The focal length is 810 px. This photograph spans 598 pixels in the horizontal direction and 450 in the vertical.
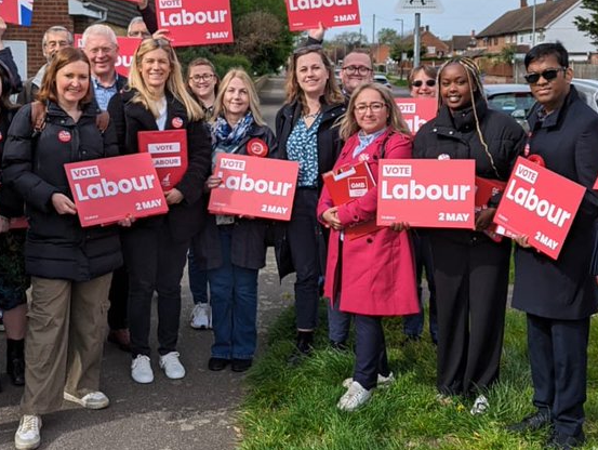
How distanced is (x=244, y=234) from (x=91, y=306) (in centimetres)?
112

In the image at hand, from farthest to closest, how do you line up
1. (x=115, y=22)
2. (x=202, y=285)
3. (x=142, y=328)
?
(x=115, y=22), (x=202, y=285), (x=142, y=328)

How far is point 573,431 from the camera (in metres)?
4.23

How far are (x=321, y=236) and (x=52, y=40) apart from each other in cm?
233

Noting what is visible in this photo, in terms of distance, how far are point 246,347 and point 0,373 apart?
1.57 metres

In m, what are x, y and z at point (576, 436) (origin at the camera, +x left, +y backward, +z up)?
(-1.41, -4.24, -1.06)

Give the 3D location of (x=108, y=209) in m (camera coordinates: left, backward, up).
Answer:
(1.05, -4.52, 0.09)

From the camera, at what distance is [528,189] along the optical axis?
4.03 meters

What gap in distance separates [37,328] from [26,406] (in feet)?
1.34

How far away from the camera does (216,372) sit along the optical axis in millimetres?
5527

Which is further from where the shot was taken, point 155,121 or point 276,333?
point 276,333

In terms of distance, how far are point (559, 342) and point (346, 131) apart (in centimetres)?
176

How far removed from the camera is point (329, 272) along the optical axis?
5.06 metres

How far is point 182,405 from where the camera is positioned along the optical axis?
16.4 ft

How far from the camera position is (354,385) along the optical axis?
15.8 ft

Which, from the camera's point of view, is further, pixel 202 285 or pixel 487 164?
pixel 202 285

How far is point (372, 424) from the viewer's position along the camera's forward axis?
4531mm

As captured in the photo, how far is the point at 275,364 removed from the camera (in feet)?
17.9

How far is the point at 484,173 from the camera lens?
4.41 meters

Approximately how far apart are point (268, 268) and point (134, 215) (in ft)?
12.9

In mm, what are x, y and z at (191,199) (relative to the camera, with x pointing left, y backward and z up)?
(672, -5103, 166)

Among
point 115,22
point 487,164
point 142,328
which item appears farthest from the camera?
point 115,22

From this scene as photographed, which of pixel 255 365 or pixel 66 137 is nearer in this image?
pixel 66 137
